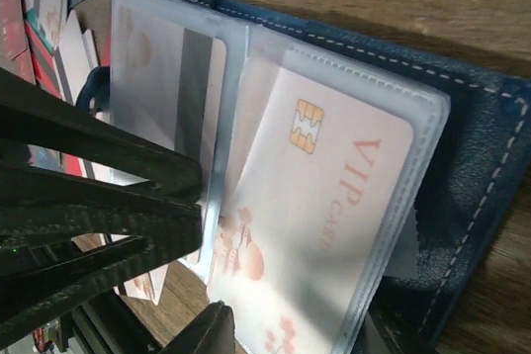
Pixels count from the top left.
- How far ahead of the fingertips is the red card at (x=10, y=5), measured along the gripper's pointing direction? Use metres. A rough figure will do. Tell me briefly.
- The red card at (x=10, y=5) is 0.26 m ahead.
- is the gripper right of the red card at (x=10, y=5)
Return a boolean.
- True
- In the wrist cam, what up/down offset separates the end effector's pointing axis from the red card at (x=10, y=5)? Use metres. A rough figure will do. Tell me briefly.
- Target offset 0.07 m up.
